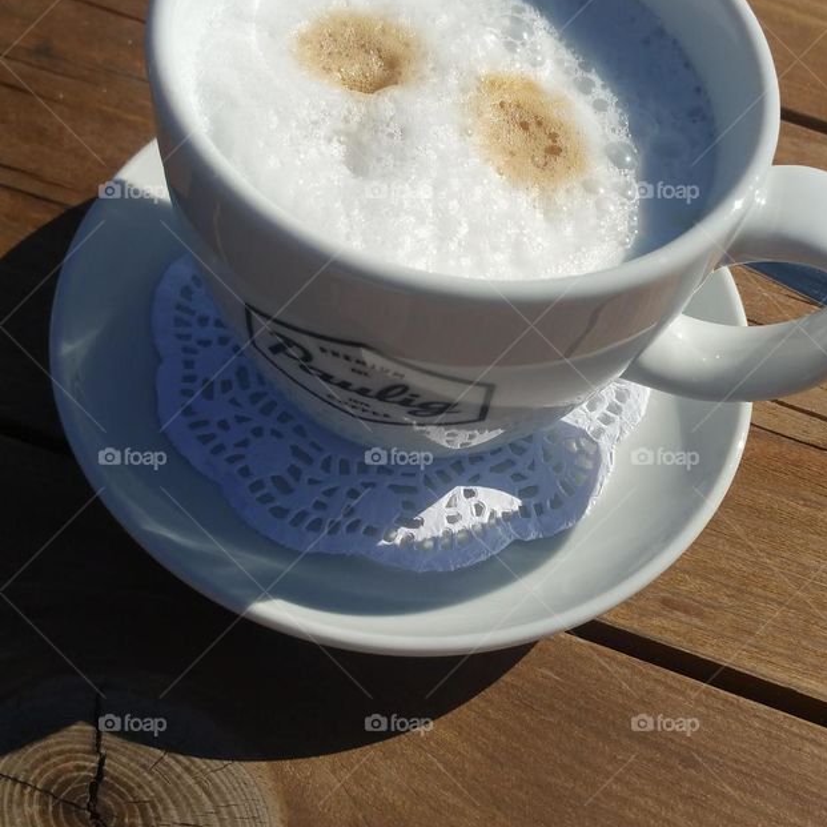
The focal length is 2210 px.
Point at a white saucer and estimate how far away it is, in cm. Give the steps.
Location: (346, 582)
Endpoints: (55, 384), (665, 567)
Span in pixels = √((665 − 55)² + (567 − 384)²) = 637 px
Physical span ≈ 11.8 cm
Depth = focal length × physical span ÷ span in pixels = 2210 × 11.8 ÷ 637 = 40.9 cm
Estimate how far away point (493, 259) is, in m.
0.370
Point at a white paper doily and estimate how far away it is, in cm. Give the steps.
Location: (357, 477)
Endpoints: (159, 402), (586, 512)
Span in pixels = √((586 − 159)² + (512 − 402)²) = 441 px
Physical span ≈ 8.2 cm
Depth = focal length × physical span ÷ span in pixels = 2210 × 8.2 ÷ 441 = 41.1 cm
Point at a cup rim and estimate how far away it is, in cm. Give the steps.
Location: (432, 280)
Endpoints: (151, 8), (759, 177)
Span in pixels = √((759 − 151)² + (177 − 8)²) = 631 px
Physical span ≈ 10.3 cm
Depth = focal length × physical span ÷ span in pixels = 2210 × 10.3 ÷ 631 = 36.1 cm
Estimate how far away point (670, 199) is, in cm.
38.9
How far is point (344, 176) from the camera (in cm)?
37.3
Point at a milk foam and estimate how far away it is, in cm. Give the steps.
Location: (424, 119)
Endpoints: (212, 20), (649, 208)
Span in pixels = √((649 − 212)² + (208 − 20)²) = 476 px
Physical span ≈ 8.2 cm
Depth = focal length × physical span ÷ span in pixels = 2210 × 8.2 ÷ 476 = 38.1 cm
